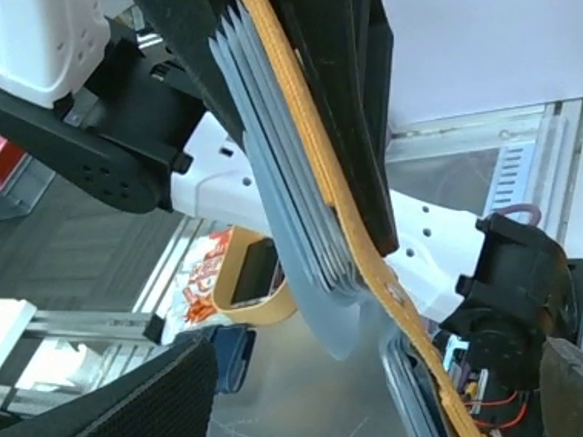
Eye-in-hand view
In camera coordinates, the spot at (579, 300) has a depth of 0.512 meters.
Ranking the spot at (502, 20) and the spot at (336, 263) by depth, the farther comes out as the spot at (502, 20).
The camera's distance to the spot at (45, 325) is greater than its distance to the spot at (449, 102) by 0.195 meters.
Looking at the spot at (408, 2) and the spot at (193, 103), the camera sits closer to the spot at (193, 103).
